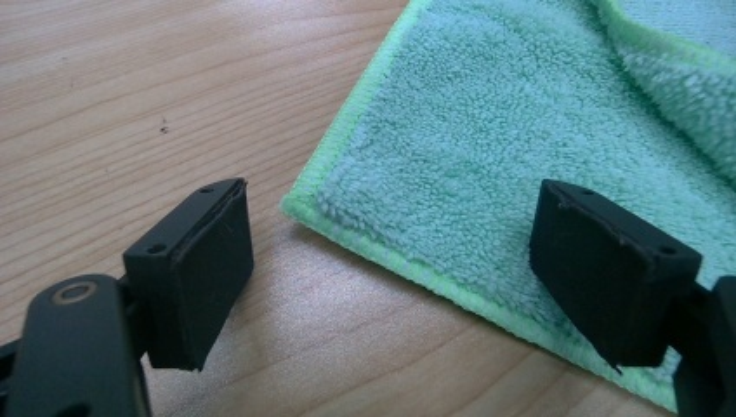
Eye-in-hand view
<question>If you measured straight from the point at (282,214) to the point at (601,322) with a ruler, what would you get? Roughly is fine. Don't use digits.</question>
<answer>three inches</answer>
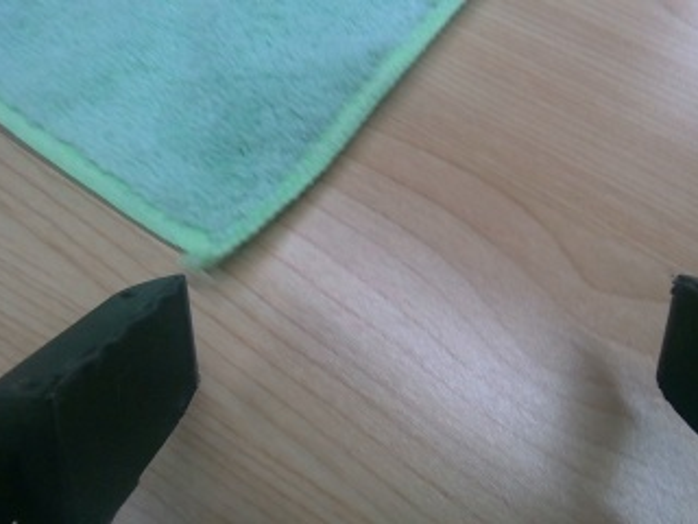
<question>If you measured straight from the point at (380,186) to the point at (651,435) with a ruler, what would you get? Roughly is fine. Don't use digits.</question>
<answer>three inches</answer>
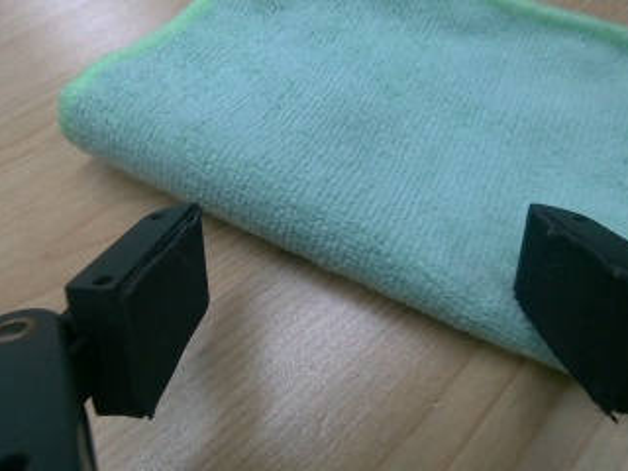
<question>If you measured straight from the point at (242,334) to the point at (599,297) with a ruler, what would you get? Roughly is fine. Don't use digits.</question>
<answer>three inches</answer>
